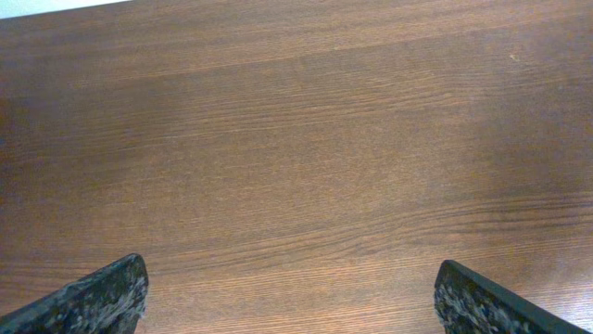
Can you estimate how far the point at column 337, row 33 is from the point at column 29, row 59?
A: 46.8cm B: 9.3cm C: 15.9cm D: 27.3cm
Answer:
A
please estimate depth for the point at column 296, row 197
A: 36.8cm B: 8.2cm C: 22.3cm D: 13.5cm
Answer:
A
Farther one, the point at column 29, row 59 or the point at column 164, row 184?
A: the point at column 29, row 59 B: the point at column 164, row 184
Answer:
A
How far from the camera would you say the point at column 319, row 141 is?
A: 5.7cm B: 38.7cm C: 10.8cm D: 20.4cm
Answer:
B
From the camera, how far is the point at column 309, row 291?
A: 33.6cm B: 69.1cm C: 16.4cm
Answer:
A
Give me the depth of the point at column 337, row 33.
A: 43.2cm B: 26.5cm
Answer:
A
What's the z-distance of the point at column 74, row 89 from the camera?
A: 43.3cm B: 20.3cm
Answer:
A
